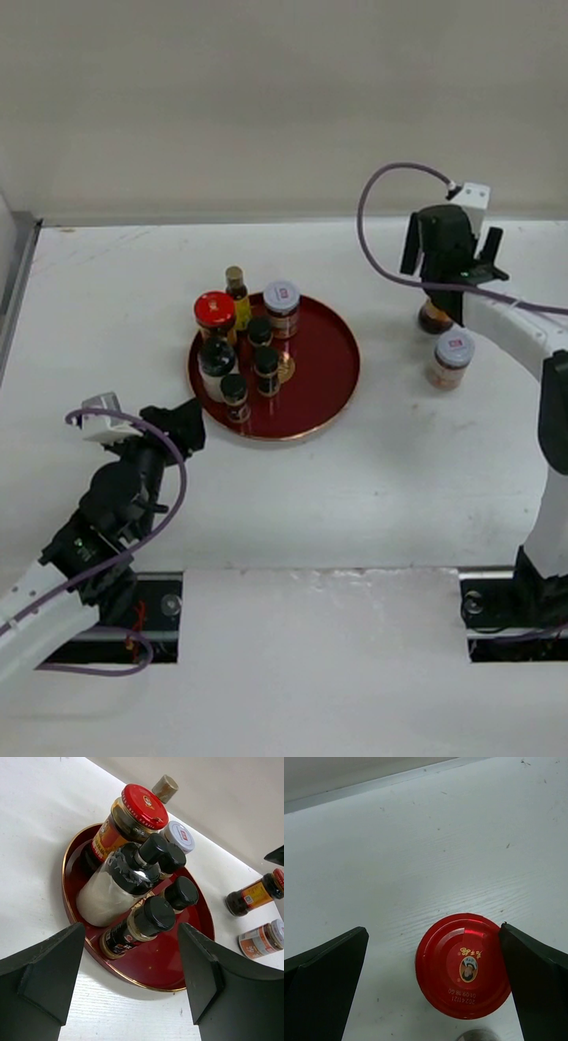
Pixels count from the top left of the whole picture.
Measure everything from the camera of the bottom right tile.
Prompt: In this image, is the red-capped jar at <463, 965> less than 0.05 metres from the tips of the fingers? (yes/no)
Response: Yes.

